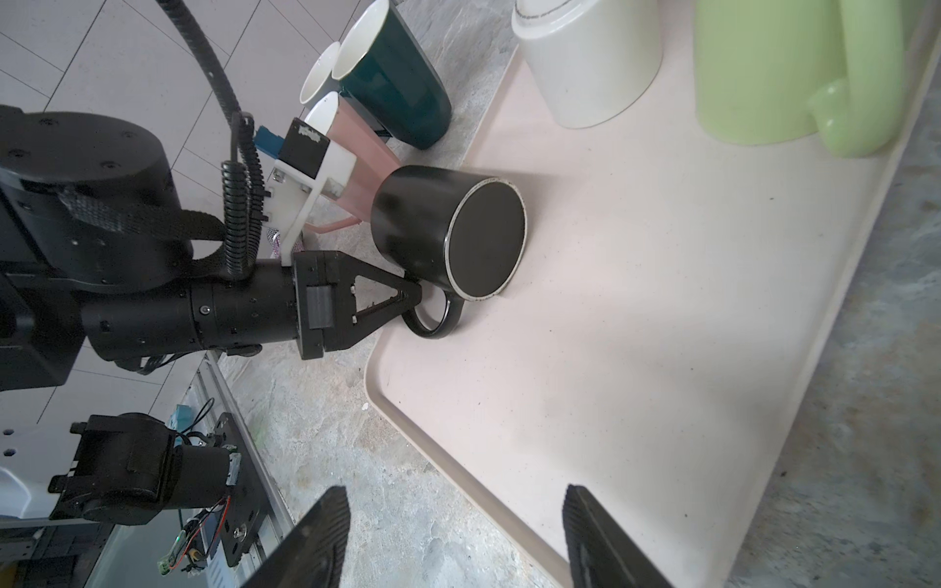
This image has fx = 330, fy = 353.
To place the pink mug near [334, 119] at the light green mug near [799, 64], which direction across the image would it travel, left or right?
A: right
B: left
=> A
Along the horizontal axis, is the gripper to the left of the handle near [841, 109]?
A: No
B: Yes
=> B
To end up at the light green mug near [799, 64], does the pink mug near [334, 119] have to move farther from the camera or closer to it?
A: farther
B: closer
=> B
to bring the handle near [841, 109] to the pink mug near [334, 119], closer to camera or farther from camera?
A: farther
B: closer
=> A
